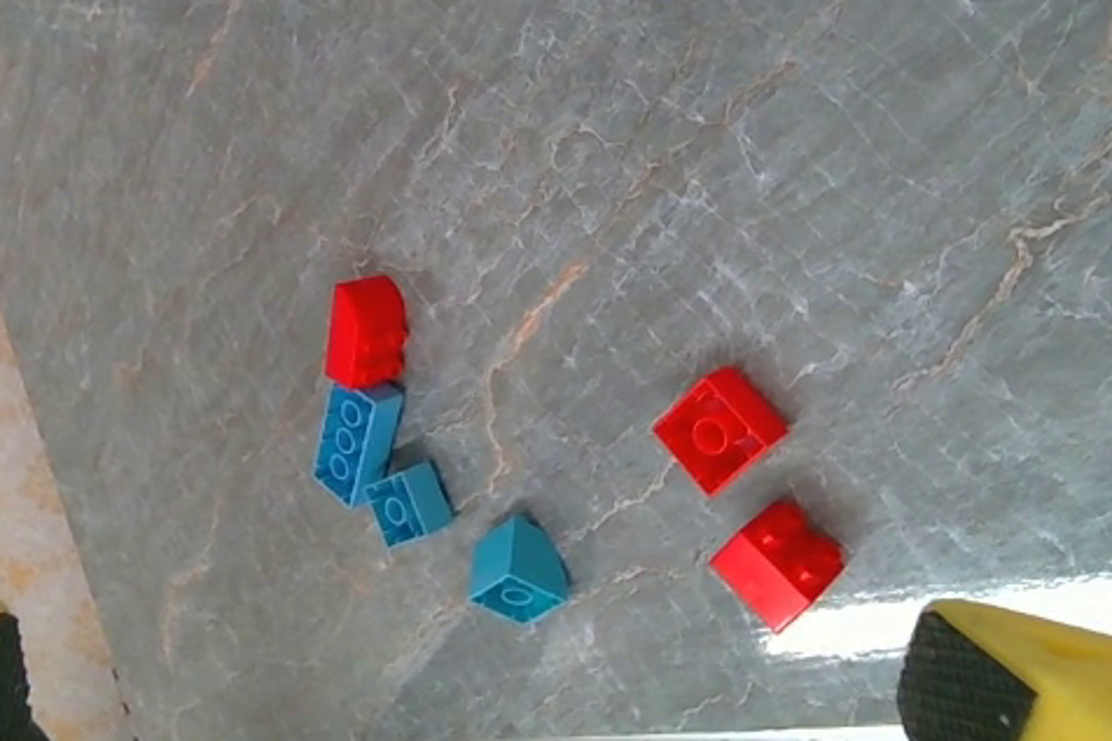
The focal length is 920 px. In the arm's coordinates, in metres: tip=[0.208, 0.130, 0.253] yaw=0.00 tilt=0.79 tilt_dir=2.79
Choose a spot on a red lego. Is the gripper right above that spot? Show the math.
Red lego: pixel (720, 426)
Going straight down, the gripper lands at: (1030, 294)
Error right in the image: about -0.082 m
Error up in the image: about -0.054 m
Image right, in the arm's axes = (cos(yaw), sin(yaw)) = (cos(0.00), sin(0.00)) = (1.000, 0.000)
Image up, in the arm's axes = (-sin(yaw), cos(yaw)) = (0.000, 1.000)
Move = error right * image right + error up * image up = -0.082 * (1.000, 0.000) + (-0.054) * (0.000, 1.000) = (-0.082, -0.054) m
Target = tip + move = (0.208, 0.130) + (-0.082, -0.054) = (0.126, 0.076) m
Length of the move = sqrt((-0.082)^2 + (-0.054)^2) = 0.098 m
Lined up (within 0.02 m)? 0.098 >= 0.02, so no
